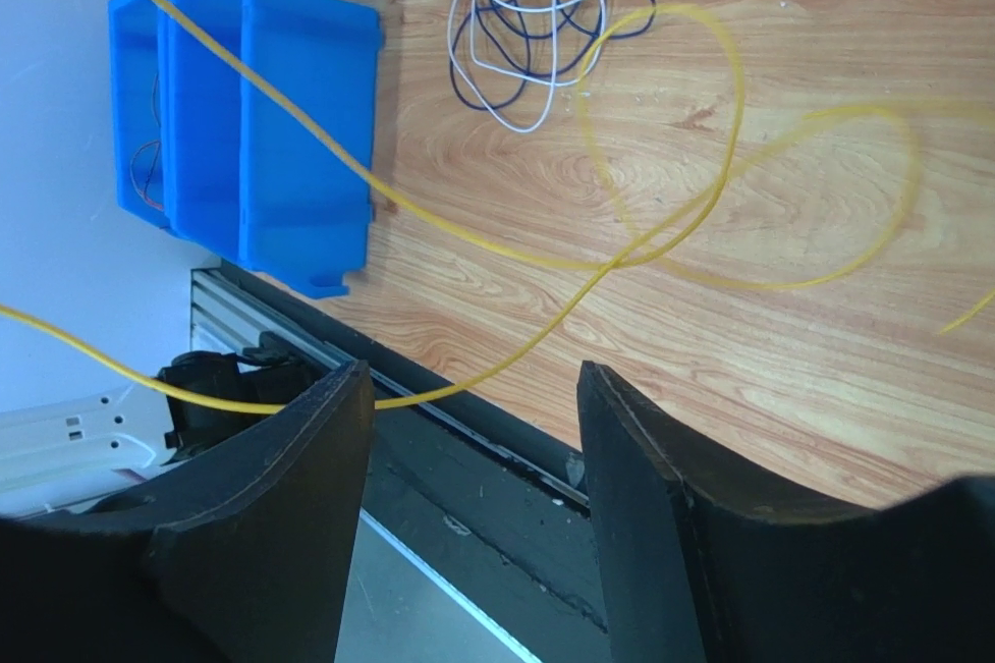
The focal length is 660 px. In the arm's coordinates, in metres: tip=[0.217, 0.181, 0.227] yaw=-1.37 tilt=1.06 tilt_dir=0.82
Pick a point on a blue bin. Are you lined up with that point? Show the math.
Blue bin: at (264, 198)
Spot straight below the gripper: (818, 298)
Gap right in the picture ≈ -0.342 m
Gap up in the picture ≈ 0.059 m
Picture right, in the arm's axes = (cos(yaw), sin(yaw)) = (cos(-1.37), sin(-1.37)) = (0.199, -0.980)
Picture up, in the arm's axes = (-sin(yaw), cos(yaw)) = (0.980, 0.199)
Move = gap right × picture right + gap up × picture up = -0.342 × (0.199, -0.980) + 0.059 × (0.980, 0.199) = (-0.010, 0.347) m
Target = tip + move = (0.217, 0.181) + (-0.010, 0.347) = (0.207, 0.528) m
Length of the move = √((-0.010)² + 0.347²) = 0.347 m
Lined up (within 0.02 m)? 0.347 ≥ 0.02, so no
